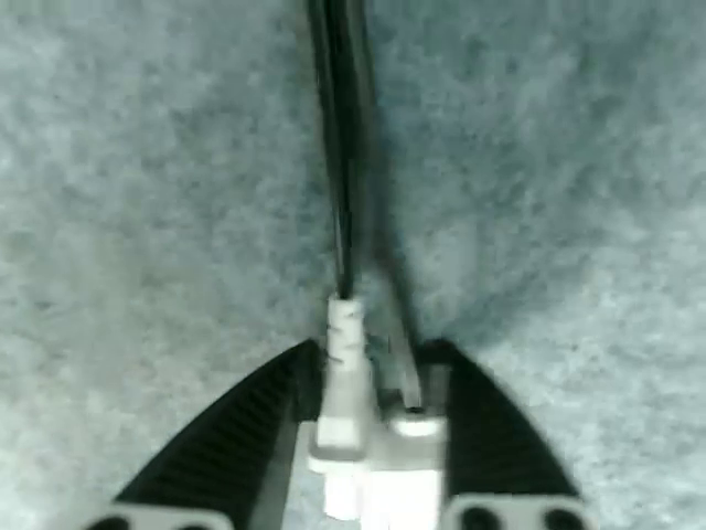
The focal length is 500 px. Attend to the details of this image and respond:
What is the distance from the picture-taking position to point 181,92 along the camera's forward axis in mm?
93

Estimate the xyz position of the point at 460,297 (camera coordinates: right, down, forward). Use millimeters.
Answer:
(21, 7, 112)

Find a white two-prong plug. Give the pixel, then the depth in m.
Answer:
(344, 381), 0.108 m

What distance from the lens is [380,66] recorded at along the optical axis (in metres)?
0.090

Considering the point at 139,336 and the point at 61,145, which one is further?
the point at 139,336

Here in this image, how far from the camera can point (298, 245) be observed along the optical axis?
10.7 cm

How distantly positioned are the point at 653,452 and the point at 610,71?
0.326ft

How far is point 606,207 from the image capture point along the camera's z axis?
101mm

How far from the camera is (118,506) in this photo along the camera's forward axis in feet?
0.249

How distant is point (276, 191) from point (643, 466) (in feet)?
0.394

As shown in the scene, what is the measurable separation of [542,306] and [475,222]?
2.6 centimetres

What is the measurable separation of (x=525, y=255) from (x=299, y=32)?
2.48 inches

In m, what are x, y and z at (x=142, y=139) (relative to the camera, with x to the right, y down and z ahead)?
(-0.044, -0.025, 0.098)

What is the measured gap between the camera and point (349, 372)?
0.356 feet

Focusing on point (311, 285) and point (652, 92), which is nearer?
point (652, 92)

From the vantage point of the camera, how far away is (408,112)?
94 mm

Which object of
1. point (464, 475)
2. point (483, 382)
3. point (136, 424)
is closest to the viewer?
point (464, 475)

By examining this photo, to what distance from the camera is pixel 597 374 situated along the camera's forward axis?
0.121 metres
